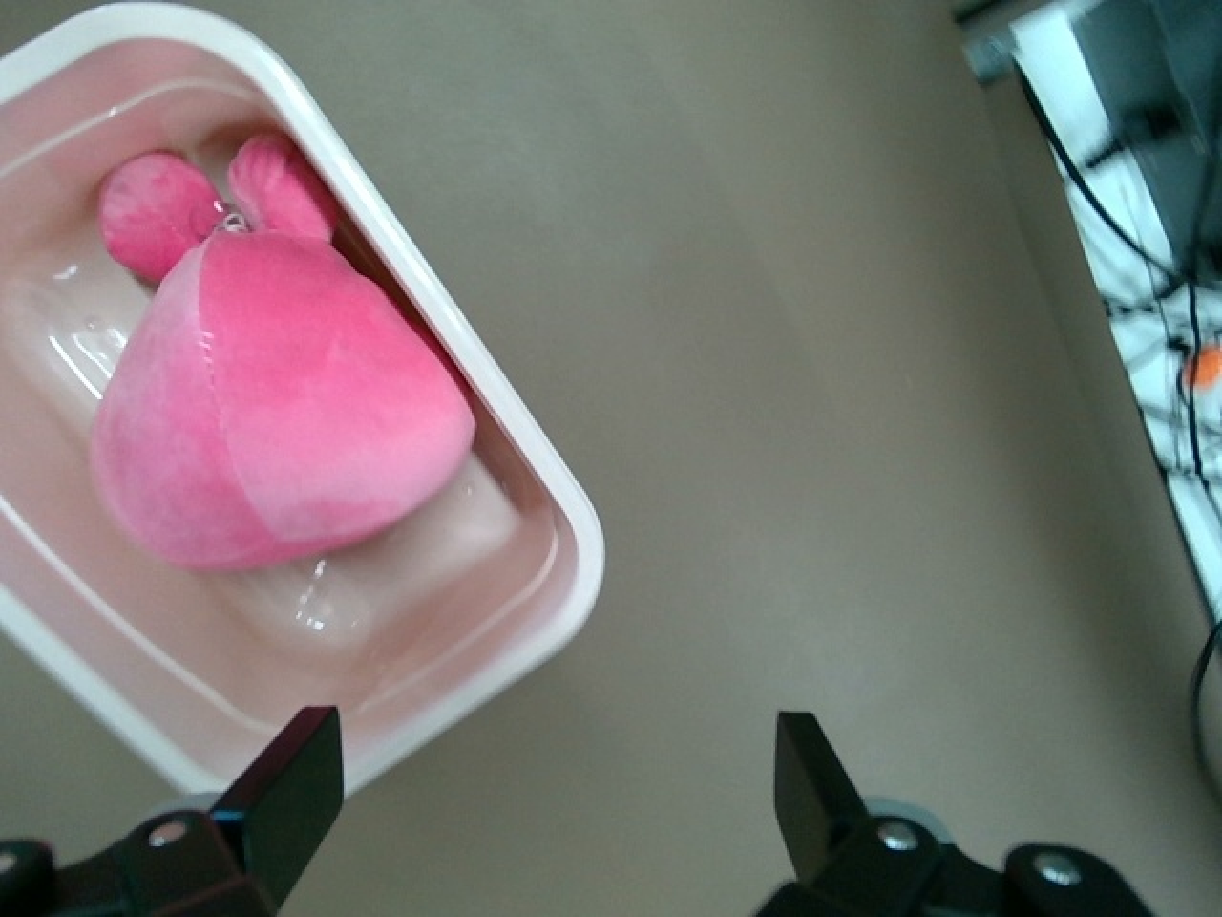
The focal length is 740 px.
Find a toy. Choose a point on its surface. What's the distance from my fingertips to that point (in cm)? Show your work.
Where the fingertips would meet: at (567, 730), depth ≈ 16.4 cm
Toy: at (281, 419), depth ≈ 32.1 cm
Ahead = object depth − fingertip depth = 32.1 − 16.4 = 15.7 cm
Right of the fingertips ≈ -13.5 cm
Down from the fingertips ≈ -7.8 cm
Distance = √(ahead² + right² + down²) = √(15.7² + (-13.5)² + (-7.8)²) = 22.1 cm
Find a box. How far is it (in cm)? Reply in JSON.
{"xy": [401, 629], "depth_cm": 47.8}
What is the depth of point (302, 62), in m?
0.420
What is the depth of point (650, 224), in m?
0.484
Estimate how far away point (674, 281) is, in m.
0.495
